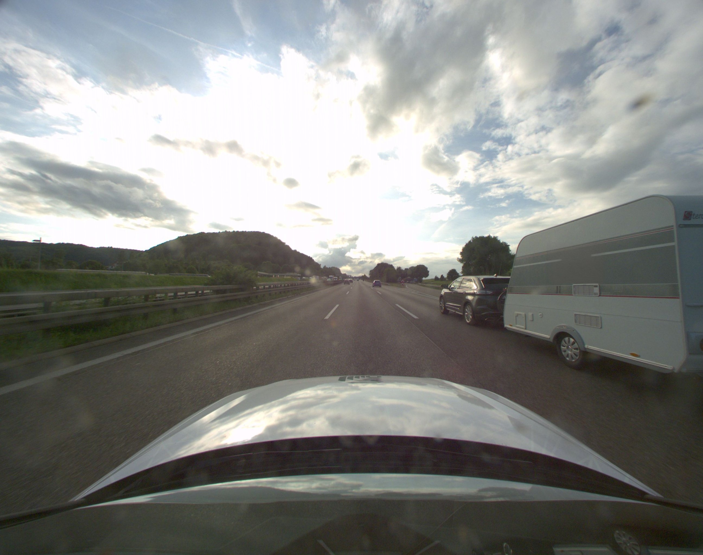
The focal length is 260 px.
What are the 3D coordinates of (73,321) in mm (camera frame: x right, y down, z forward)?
(-6503, 1035, 6055)

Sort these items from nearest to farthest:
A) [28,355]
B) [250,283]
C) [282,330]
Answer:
[28,355]
[282,330]
[250,283]

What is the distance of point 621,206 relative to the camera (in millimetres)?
3507

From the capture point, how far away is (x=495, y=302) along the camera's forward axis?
23.3ft

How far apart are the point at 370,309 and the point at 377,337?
654 centimetres

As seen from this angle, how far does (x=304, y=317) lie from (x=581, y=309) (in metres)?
8.80

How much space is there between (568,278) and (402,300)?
14.4 metres

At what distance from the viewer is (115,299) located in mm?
7545

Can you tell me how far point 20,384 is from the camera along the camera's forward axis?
391 centimetres

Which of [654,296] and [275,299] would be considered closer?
[654,296]

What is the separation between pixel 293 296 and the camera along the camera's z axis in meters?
24.3

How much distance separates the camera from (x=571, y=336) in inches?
173

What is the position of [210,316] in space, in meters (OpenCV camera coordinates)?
(-6.00, 1.65, 10.78)

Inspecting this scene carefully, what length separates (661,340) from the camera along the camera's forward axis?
3062 millimetres

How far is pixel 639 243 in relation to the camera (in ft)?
10.9

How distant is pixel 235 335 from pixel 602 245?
318 inches

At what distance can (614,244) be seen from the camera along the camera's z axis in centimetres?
362

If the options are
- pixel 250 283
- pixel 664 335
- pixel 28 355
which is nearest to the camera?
pixel 664 335

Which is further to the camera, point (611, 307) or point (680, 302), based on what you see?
point (611, 307)

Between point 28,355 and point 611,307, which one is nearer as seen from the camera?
point 611,307

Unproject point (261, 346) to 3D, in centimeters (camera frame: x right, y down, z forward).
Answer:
(-221, 162, 612)

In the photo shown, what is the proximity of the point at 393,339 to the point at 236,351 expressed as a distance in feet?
12.0

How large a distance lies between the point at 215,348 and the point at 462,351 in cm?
547
